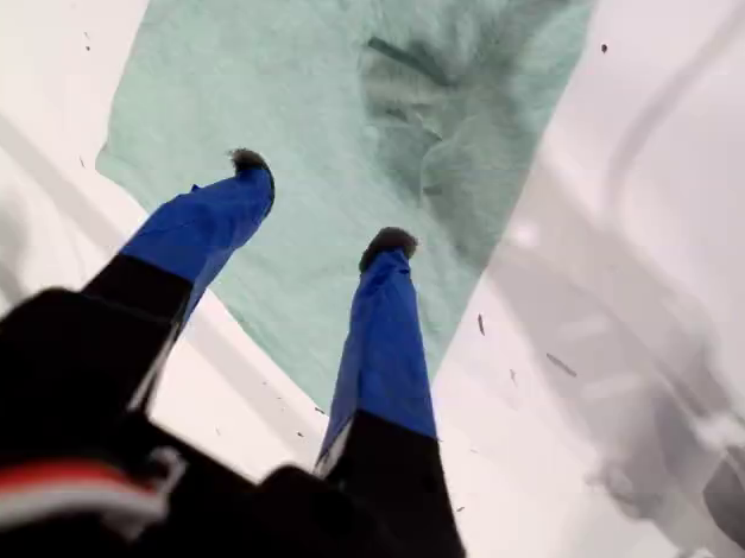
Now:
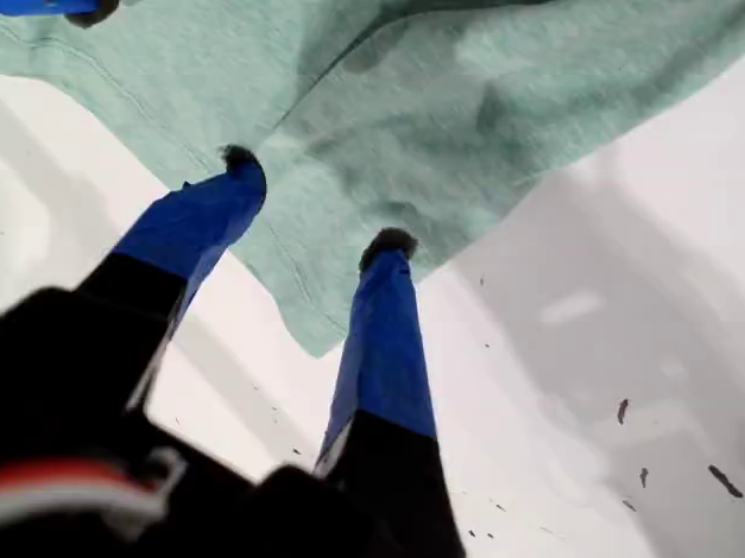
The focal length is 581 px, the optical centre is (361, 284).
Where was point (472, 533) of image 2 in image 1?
hidden
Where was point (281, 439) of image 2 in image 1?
[288, 425]
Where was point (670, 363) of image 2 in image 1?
[502, 279]
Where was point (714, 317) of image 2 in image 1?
[514, 238]
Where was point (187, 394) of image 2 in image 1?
[215, 401]
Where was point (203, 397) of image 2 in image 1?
[227, 400]
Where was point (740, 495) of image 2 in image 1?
[579, 376]
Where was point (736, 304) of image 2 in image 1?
[521, 226]
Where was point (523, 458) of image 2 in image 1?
[441, 388]
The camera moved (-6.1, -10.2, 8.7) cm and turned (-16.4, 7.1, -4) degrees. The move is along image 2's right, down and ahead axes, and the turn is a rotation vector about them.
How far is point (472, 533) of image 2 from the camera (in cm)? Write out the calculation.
In image 1: hidden, so can't triangulate
Estimated depth ≈ 26.6 cm
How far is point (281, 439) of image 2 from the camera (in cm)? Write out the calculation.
In image 1: (288, 425)
Lens distortion: small
With the camera's turn undone = (288, 425) rotated by (16.4, -7.1, 4) degrees = (212, 249)
Shift in y = 249 - 439 = -190 px
Pixels from centre = 249 - 284 = -35 px
Depth = (focal length · move down - pixels from centre · move ahead) / shift = (581 · (-10.2) - (-35) · 8.7) / (-190) = (-5926.2 - (-304.5)) / (-190) = -5621.7 / (-190) = 29.6 cm
